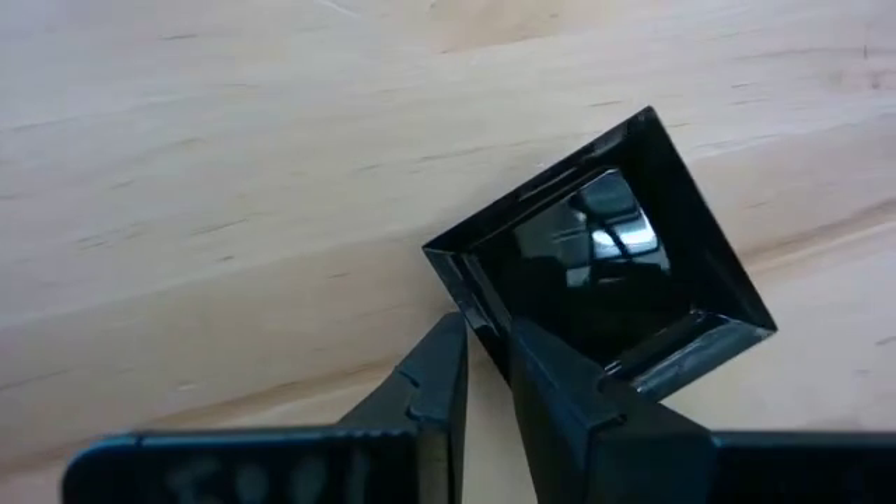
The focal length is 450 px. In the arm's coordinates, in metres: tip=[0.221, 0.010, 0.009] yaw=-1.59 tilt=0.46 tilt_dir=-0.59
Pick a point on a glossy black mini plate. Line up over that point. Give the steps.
Glossy black mini plate: pixel (595, 256)
Spot straight below the gripper: (493, 335)
Error right in the image ≈ 0.024 m
Error up in the image ≈ 0.019 m
Image right, in the arm's axes = (cos(yaw), sin(yaw)) = (cos(-1.59), sin(-1.59)) = (-0.019, -1.000)
Image up, in the arm's axes = (-sin(yaw), cos(yaw)) = (1.000, -0.019)
Move = error right × image right + error up × image up = 0.024 × (-0.019, -1.000) + 0.019 × (1.000, -0.019) = (0.019, -0.024) m
Target = tip + move = (0.221, 0.010) + (0.019, -0.024) = (0.240, -0.014) m
Distance to move = √(0.019² + (-0.024)²) = 0.031 m
Lined up to begin with (within 0.02 m)? 0.031 ≥ 0.02, so no
